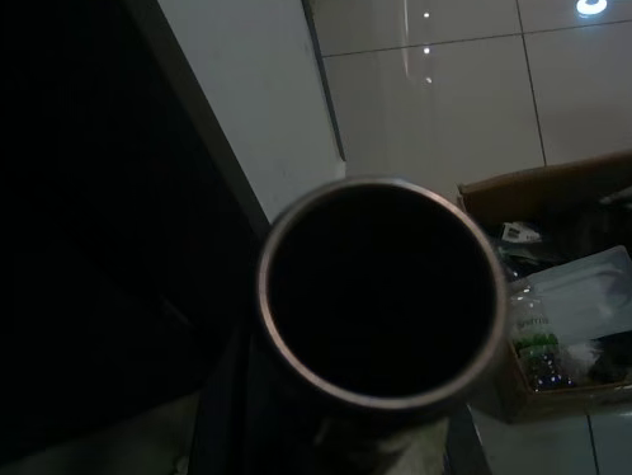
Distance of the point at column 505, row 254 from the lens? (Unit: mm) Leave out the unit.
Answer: 772
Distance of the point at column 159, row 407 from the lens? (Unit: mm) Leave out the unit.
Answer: 859
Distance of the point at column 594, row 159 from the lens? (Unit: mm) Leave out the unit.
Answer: 732
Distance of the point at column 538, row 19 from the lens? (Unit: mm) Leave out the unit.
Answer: 1128
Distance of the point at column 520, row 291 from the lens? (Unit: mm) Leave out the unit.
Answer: 739
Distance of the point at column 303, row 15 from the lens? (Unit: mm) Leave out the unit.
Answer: 694
